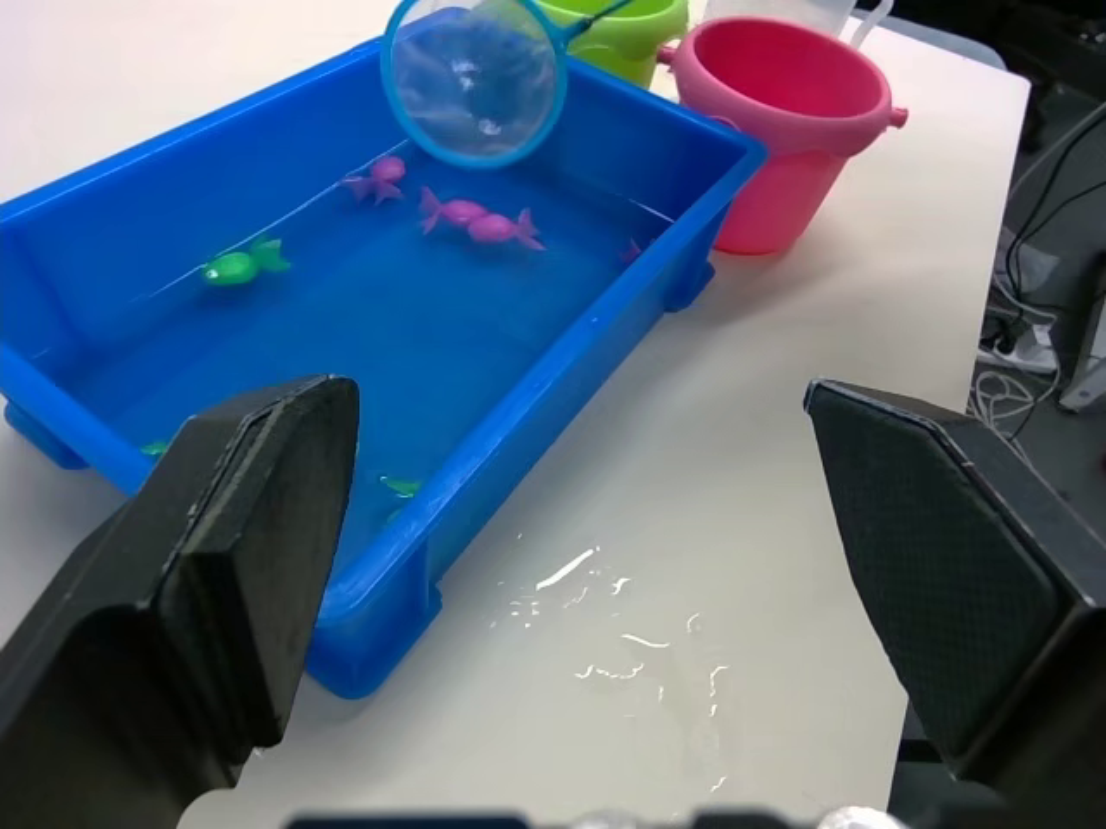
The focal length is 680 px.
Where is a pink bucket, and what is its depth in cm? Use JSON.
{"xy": [781, 82], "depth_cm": 38.7}
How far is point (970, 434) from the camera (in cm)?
7.2
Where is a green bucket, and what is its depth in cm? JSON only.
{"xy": [619, 44], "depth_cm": 34.9}
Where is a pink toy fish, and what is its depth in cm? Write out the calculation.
Pixel: (489, 228)
Edge pixels: (470, 221), (536, 230)
Apparent size = sqrt((536 - 470)^2 + (230 - 221)^2) = 67 px
Real size: about 3.5 cm
Depth = focal length * real size / apparent size = 680 * 3.5 / 67 = 35.5 cm
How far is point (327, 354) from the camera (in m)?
0.291
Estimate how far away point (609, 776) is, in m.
0.217
